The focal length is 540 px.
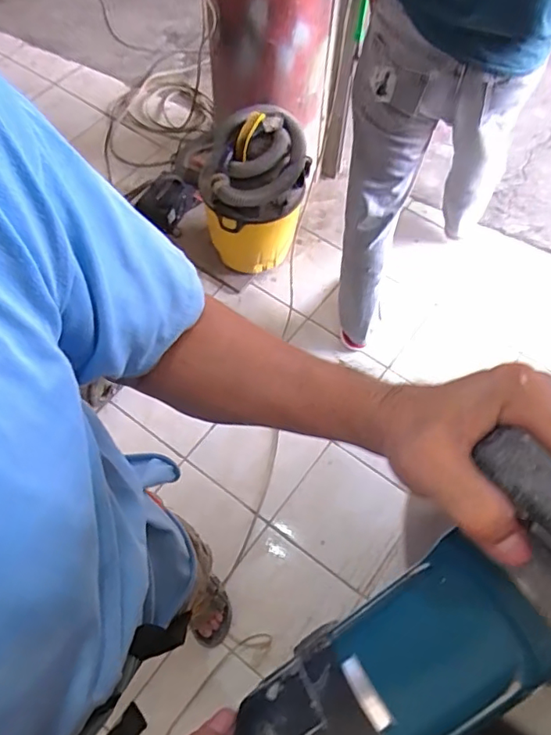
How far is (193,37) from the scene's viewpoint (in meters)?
2.310

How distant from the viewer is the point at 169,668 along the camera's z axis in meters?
1.200

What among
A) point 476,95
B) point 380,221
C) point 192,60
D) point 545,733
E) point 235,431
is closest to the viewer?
point 545,733

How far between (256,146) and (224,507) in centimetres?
97.3

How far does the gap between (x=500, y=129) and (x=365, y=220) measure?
357 millimetres

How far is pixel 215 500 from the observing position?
1442mm

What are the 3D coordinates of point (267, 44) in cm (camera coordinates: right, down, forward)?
(-2.2, -86.4, 149.9)

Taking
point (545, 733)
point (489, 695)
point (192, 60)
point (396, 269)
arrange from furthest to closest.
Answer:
point (192, 60) > point (396, 269) > point (545, 733) > point (489, 695)

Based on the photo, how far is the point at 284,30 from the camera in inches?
57.19

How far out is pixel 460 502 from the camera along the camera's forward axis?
236 mm

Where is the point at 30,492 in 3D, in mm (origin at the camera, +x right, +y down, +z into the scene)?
(-124, 63, 265)

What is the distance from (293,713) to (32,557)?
0.528 feet

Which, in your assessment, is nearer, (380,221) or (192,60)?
(380,221)

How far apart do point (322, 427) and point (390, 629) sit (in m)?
0.123

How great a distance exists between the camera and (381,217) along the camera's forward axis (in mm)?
1352

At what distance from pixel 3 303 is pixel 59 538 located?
135 mm

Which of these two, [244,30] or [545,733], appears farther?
[244,30]

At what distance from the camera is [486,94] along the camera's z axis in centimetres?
108.1

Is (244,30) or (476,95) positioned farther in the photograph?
(244,30)

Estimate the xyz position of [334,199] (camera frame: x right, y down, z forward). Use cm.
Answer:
(22.1, -62.1, 205.2)

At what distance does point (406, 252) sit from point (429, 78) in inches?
32.29

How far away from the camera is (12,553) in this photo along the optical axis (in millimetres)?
261

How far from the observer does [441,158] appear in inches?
81.82
